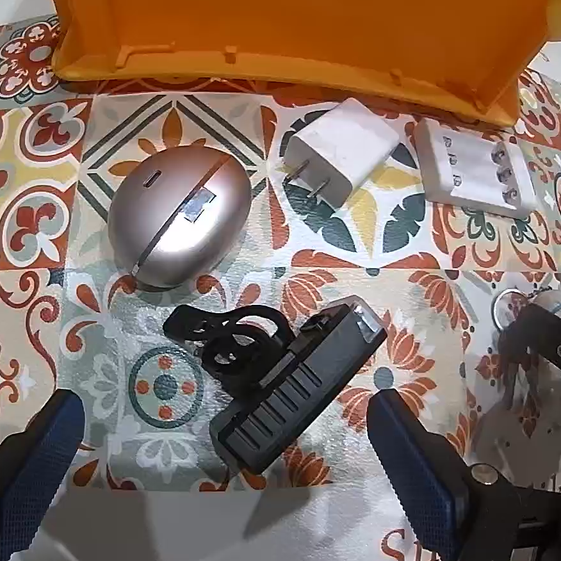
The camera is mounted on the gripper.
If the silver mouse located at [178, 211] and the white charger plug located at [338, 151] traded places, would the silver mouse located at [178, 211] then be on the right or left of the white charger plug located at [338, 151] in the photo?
right
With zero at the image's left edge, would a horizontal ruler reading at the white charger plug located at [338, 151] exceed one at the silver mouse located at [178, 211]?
yes
